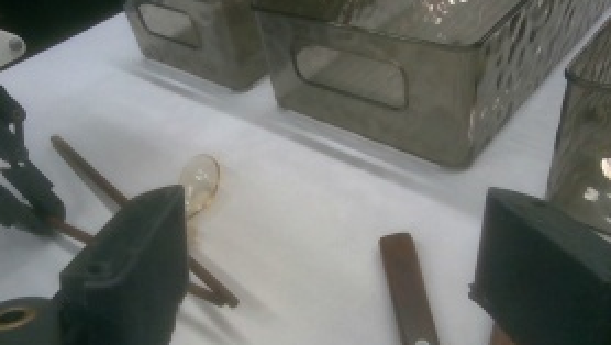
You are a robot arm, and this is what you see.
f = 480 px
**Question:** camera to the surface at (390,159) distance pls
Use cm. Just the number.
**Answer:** 29.0

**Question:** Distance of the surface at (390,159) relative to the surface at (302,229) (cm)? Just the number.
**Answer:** 7.2

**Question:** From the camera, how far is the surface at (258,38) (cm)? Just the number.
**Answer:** 36.8

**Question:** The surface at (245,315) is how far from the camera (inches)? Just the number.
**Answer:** 8.8

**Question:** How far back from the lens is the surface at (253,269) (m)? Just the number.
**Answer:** 0.243

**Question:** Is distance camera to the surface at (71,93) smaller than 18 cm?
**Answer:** nope

